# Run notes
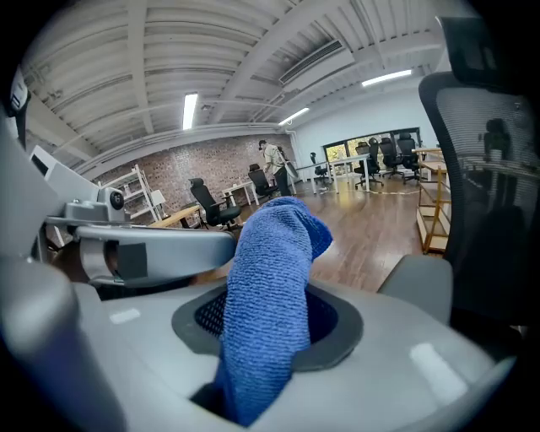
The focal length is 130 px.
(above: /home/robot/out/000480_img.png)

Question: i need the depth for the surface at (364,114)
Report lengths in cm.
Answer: 276

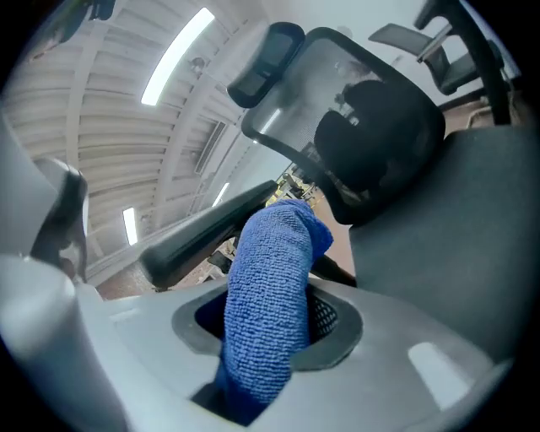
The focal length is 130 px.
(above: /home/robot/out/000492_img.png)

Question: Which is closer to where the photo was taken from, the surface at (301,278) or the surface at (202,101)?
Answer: surface at (301,278)

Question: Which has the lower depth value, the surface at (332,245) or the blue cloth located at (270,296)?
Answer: blue cloth located at (270,296)

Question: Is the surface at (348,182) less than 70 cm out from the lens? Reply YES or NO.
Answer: YES

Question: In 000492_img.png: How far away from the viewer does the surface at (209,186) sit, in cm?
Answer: 399

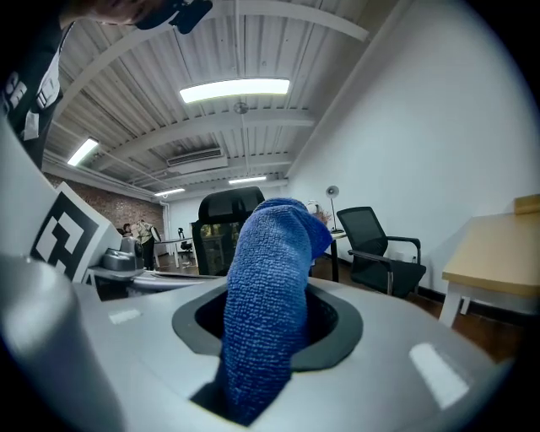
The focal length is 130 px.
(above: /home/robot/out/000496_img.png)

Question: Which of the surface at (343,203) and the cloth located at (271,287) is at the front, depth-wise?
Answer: cloth located at (271,287)

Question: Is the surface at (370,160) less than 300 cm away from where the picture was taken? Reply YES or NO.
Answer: YES

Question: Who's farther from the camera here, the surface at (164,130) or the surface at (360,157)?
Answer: surface at (164,130)

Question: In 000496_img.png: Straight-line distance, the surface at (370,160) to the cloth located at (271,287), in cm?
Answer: 190

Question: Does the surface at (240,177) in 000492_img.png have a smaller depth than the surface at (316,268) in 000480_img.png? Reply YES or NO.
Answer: NO

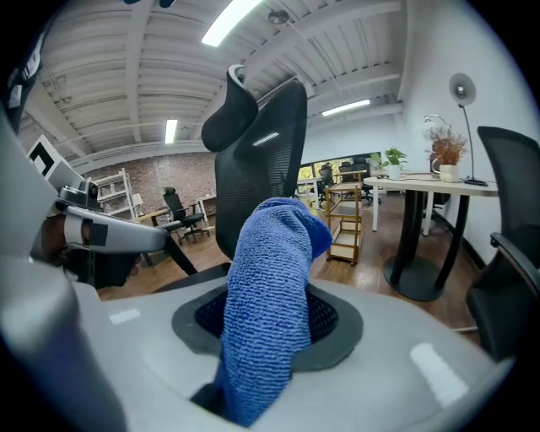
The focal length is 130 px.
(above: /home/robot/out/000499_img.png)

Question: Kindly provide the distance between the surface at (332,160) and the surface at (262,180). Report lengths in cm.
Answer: 478

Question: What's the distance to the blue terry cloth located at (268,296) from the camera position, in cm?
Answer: 5

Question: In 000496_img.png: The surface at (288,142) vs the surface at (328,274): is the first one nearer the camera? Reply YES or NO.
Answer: NO

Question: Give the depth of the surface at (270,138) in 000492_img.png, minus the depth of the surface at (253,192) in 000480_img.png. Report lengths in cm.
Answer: -337

